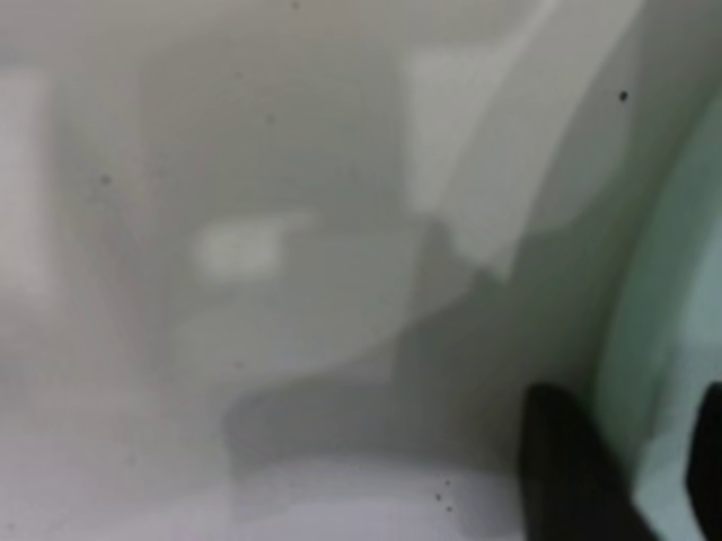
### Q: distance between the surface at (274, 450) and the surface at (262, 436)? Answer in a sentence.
The vector from the surface at (274, 450) to the surface at (262, 436) has a length of 0.4 centimetres.

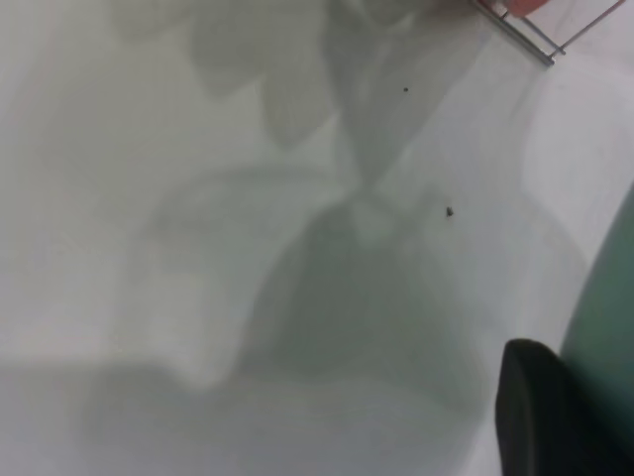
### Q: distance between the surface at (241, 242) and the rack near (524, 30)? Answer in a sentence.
The vector from the surface at (241, 242) to the rack near (524, 30) has a length of 22.2 centimetres.

